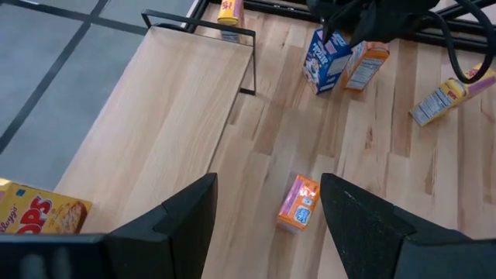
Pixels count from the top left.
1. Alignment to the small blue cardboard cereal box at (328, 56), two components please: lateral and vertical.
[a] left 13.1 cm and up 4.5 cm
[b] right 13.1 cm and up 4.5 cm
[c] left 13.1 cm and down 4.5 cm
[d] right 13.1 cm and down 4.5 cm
[b]
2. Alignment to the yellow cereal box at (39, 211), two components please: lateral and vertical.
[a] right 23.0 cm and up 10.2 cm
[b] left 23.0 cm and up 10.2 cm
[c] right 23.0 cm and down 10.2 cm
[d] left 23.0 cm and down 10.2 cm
[d]
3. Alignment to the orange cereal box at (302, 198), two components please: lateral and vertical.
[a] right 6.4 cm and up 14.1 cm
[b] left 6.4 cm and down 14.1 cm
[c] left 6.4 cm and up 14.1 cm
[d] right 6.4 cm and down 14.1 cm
[d]
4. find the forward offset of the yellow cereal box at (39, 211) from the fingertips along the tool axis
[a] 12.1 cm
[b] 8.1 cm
[a]
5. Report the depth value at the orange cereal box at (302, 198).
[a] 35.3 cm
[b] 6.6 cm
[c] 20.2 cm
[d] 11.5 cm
[a]
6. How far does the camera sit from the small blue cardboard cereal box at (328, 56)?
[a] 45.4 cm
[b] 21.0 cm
[a]
